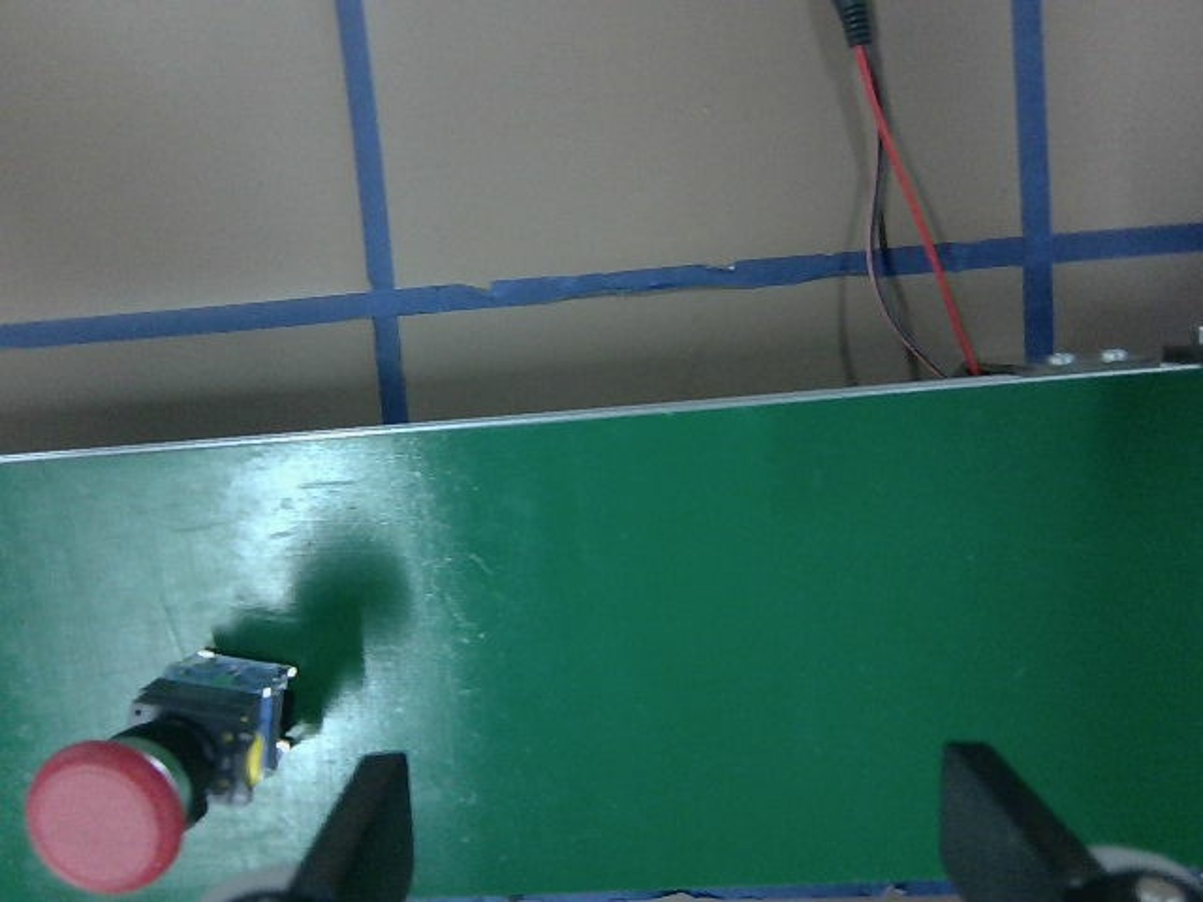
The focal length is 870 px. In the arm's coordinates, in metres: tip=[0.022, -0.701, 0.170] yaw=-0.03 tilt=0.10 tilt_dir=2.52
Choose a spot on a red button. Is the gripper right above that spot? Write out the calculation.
Red button: pixel (106, 825)
Going straight down, the gripper lands at: (674, 622)
Offset right in the picture ≈ -0.151 m
Offset up in the picture ≈ -0.044 m
Picture right, in the arm's axes = (cos(yaw), sin(yaw)) = (cos(-0.03), sin(-0.03)) = (1.000, -0.030)
Picture up, in the arm's axes = (-sin(yaw), cos(yaw)) = (0.030, 1.000)
Move = offset right × picture right + offset up × picture up = -0.151 × (1.000, -0.030) + (-0.044) × (0.030, 1.000) = (-0.152, -0.039) m
Goal = tip + move = (0.022, -0.701) + (-0.152, -0.039) = (-0.130, -0.740) m
Length of the move = √((-0.152)² + (-0.039)²) = 0.157 m
Lined up (within 0.02 m)? 0.157 ≥ 0.02, so no
